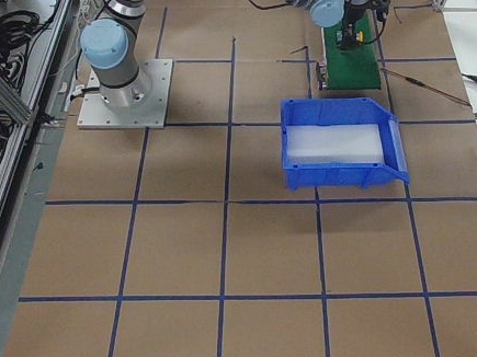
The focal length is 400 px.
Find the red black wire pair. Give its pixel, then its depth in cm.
(417, 83), 124.4 cm
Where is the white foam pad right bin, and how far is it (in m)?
(307, 144), 1.114 m
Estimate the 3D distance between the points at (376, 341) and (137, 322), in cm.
54.0
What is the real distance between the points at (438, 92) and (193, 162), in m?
0.758
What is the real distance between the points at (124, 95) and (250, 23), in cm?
50.0
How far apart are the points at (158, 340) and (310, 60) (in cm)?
89.4
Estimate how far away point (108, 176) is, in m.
1.098
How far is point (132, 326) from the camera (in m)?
0.916
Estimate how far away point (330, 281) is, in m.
0.960
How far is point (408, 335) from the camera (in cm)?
90.2
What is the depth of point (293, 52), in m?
1.316
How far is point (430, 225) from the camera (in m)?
1.026
